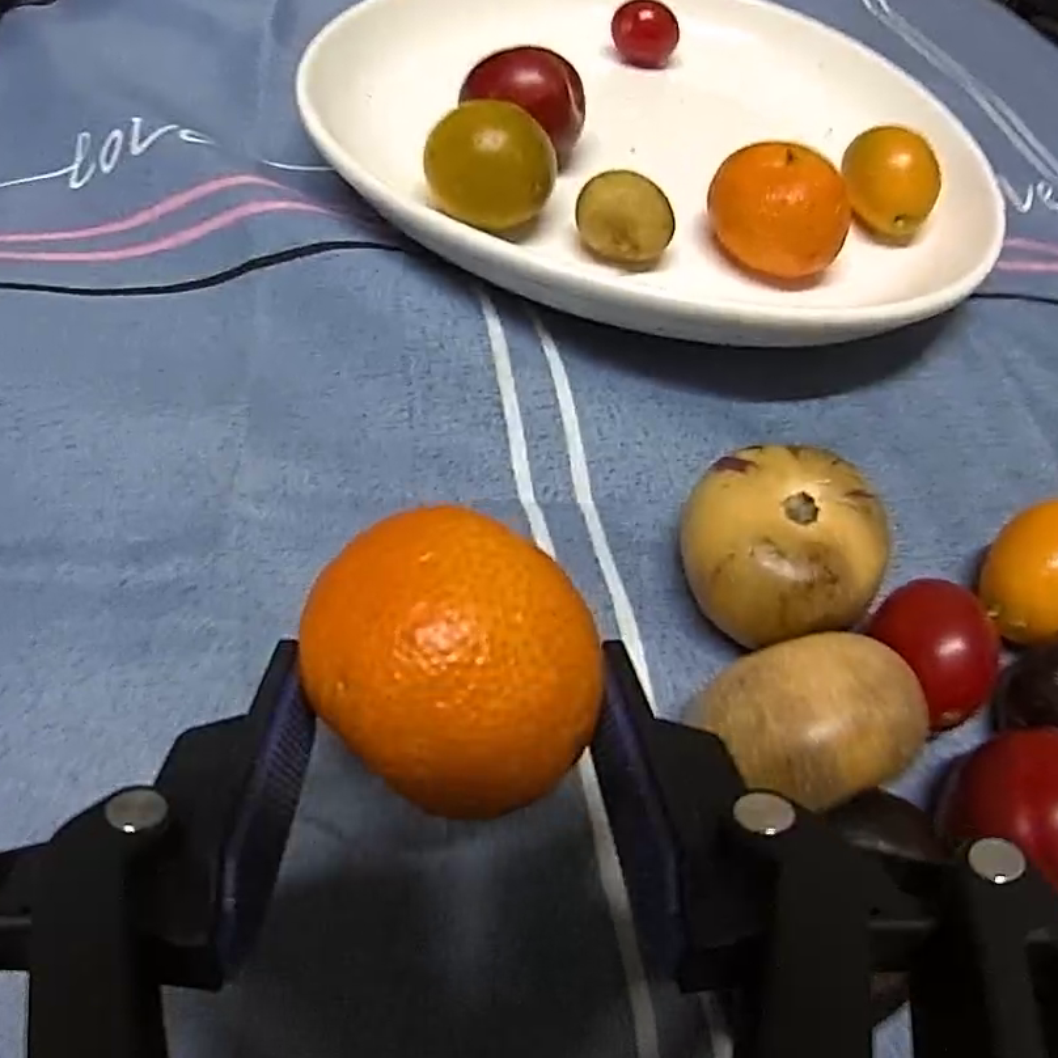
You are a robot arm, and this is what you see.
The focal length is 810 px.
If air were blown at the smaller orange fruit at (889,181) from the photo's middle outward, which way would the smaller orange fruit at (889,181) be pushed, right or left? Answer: right
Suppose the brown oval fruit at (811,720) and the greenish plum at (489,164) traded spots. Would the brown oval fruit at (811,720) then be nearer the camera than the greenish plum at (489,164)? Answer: no
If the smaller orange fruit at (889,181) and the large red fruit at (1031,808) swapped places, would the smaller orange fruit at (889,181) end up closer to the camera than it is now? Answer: yes
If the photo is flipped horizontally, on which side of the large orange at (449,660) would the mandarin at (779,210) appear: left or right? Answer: left
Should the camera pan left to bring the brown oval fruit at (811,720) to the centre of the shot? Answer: no
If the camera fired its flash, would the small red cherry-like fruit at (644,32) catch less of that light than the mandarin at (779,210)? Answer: yes
